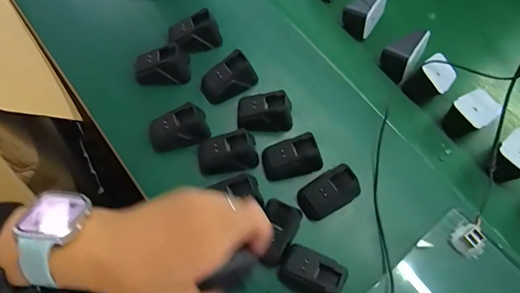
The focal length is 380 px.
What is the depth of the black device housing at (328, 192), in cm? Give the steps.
Edge pixels: (302, 210), (355, 175)
True size ≈ 7.3 cm
Apparent size = √((355 - 302)² + (210 - 175)²) = 64 px
Distance = focal length · true size / apparent size = 380 · 7.3 / 64 = 43.3 cm
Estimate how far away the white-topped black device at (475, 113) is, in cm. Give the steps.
Edge pixels: (442, 127), (494, 100)
True size ≈ 7.5 cm
Apparent size = √((494 - 442)² + (127 - 100)²) = 59 px
Distance = focal length · true size / apparent size = 380 · 7.5 / 59 = 48.3 cm
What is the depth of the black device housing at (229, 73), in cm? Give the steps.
Edge pixels: (203, 94), (250, 63)
True size ≈ 7.1 cm
Apparent size = √((250 - 203)² + (94 - 63)²) = 56 px
Distance = focal length · true size / apparent size = 380 · 7.1 / 56 = 48.2 cm
